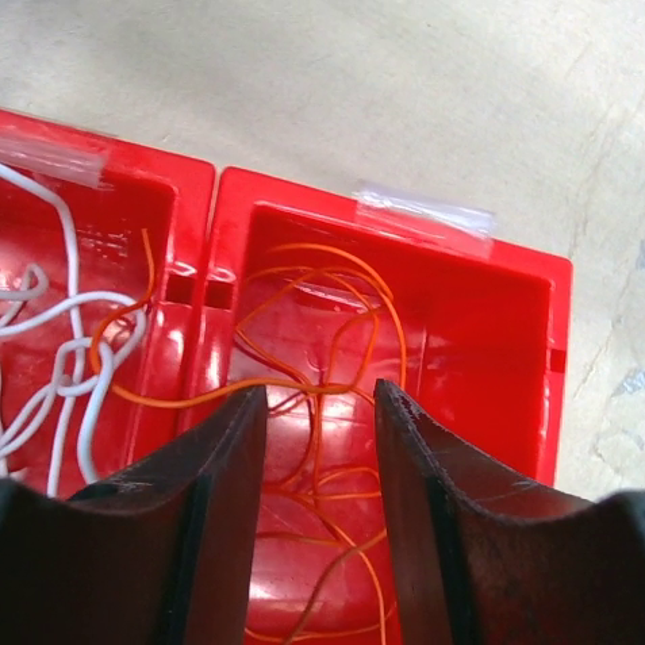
* **jaw tips to the two-compartment red bin at 483,319 forward along the tool axis:** 5 cm
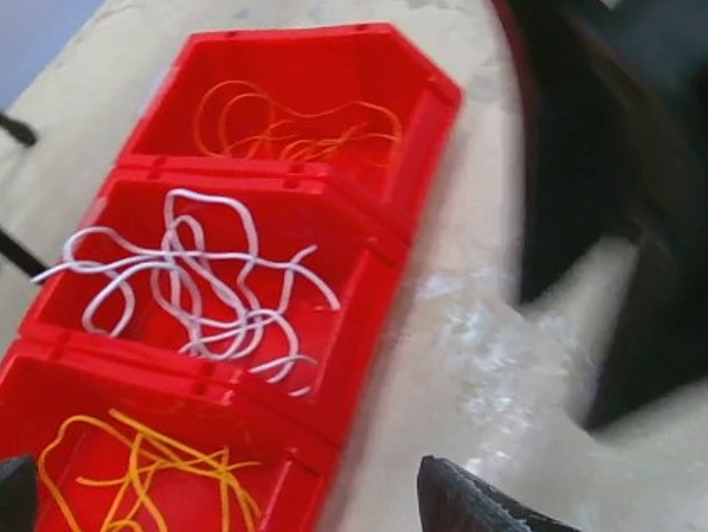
* **jaw tips to the two-compartment red bin at 320,147 forward along the tool axis:** 33 cm
